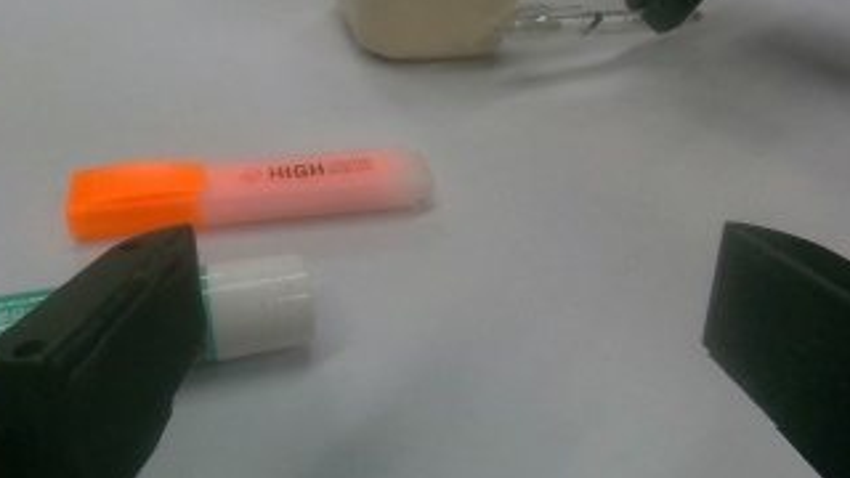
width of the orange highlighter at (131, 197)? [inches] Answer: Approx. 0.8in
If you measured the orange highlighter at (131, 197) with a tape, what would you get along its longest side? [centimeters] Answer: Approx. 12.0cm
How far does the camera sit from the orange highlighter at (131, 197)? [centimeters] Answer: Approx. 18.3cm
